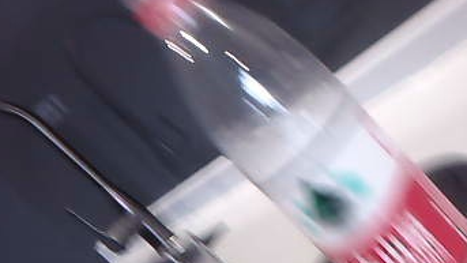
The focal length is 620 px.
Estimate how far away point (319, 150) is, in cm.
25.8
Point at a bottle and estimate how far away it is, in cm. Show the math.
Position in the image: (270, 104)
Edges: (271, 198), (361, 108)
Apparent size = √((361 − 271)² + (198 − 108)²) = 127 px
Real size ≈ 5.6 cm
Depth = focal length × real size ÷ apparent size = 620 × 5.6 ÷ 127 = 27.3 cm
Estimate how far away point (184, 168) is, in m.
1.08
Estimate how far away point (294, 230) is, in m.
0.65
